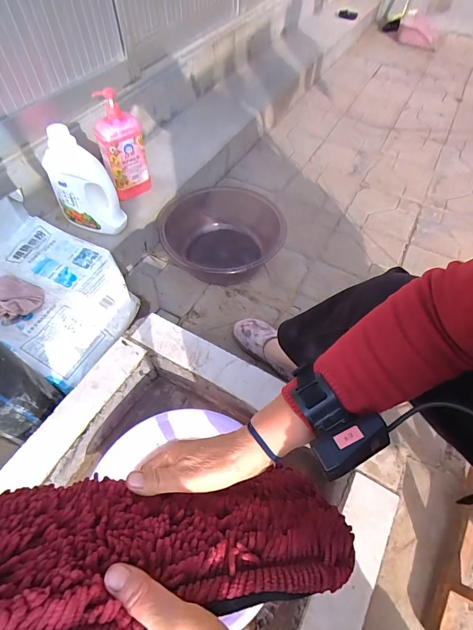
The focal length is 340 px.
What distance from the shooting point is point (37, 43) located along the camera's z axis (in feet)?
2.662

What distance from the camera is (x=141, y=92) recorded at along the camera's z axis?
1098 millimetres

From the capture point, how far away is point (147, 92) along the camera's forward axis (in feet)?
3.673

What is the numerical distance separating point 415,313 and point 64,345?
717 mm

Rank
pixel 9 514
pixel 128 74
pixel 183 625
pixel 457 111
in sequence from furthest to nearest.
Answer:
pixel 457 111 → pixel 128 74 → pixel 9 514 → pixel 183 625

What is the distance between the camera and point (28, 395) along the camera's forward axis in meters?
0.629

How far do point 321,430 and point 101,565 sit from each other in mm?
211

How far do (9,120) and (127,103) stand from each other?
1.307 feet

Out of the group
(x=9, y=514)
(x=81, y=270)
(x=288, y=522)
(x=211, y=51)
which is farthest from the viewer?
(x=211, y=51)

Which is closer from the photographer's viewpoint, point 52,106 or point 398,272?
point 398,272

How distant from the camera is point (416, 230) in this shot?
3.907 ft

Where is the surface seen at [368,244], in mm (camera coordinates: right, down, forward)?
(445, -239, 1147)

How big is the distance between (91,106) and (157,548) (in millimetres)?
1099

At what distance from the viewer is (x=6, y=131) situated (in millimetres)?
809

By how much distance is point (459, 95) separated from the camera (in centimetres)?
183.3

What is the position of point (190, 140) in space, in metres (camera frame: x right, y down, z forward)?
(-0.179, -0.684, 1.326)

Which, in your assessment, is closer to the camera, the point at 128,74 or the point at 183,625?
the point at 183,625

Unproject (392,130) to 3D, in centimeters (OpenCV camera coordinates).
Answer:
(73.8, -86.9, 159.9)

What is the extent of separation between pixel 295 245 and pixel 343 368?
844 mm

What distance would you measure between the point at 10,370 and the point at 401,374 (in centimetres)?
61.3

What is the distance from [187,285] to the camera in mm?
995

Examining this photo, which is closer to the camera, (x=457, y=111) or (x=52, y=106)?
(x=52, y=106)

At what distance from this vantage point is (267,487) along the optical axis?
0.376m
